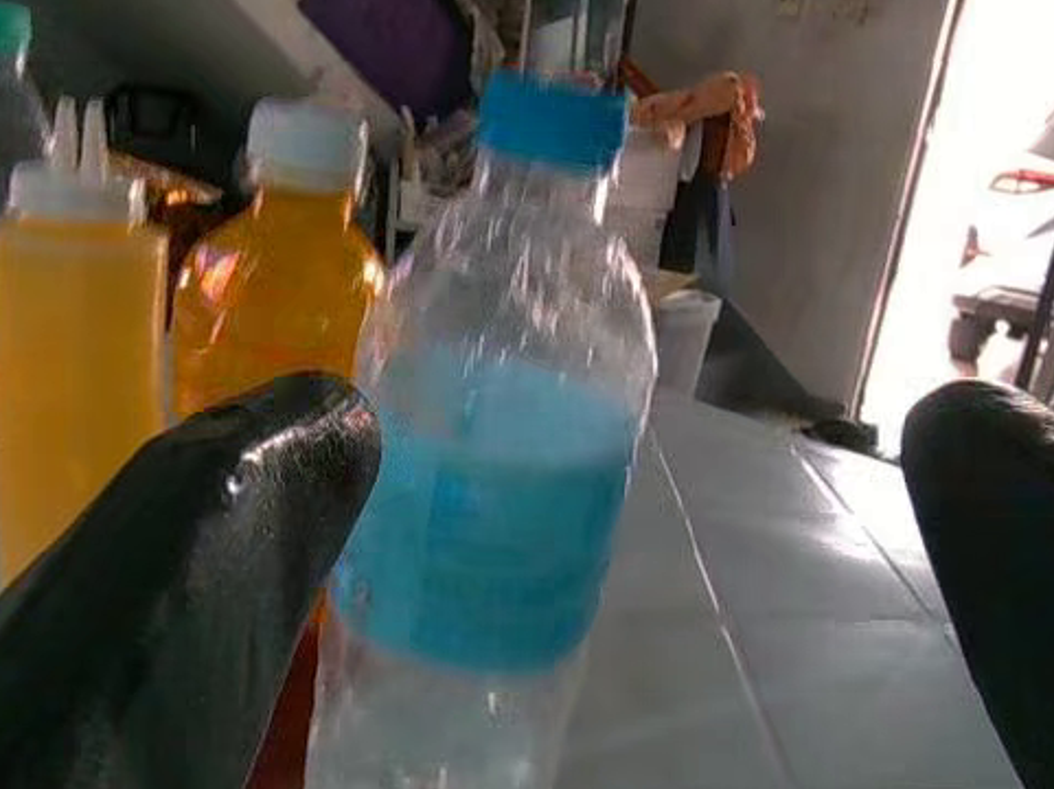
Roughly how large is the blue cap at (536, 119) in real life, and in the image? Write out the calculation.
Actual span: about 2.9 cm
Opposite edges: (480, 108), (624, 137)
Apparent span = sqrt((624 - 480)^2 + (137 - 108)^2) = 147 px
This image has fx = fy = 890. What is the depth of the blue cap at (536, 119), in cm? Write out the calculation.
Distance from the camera = focal length * actual span / apparent span = 890 * 2.9 / 147 = 17.6 cm
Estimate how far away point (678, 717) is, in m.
0.323
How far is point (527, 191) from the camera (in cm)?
17.2
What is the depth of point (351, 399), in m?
0.098
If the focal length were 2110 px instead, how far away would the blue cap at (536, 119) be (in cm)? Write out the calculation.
Distance from the camera = focal length * actual span / apparent span = 2110 * 2.9 / 147 = 41.6 cm
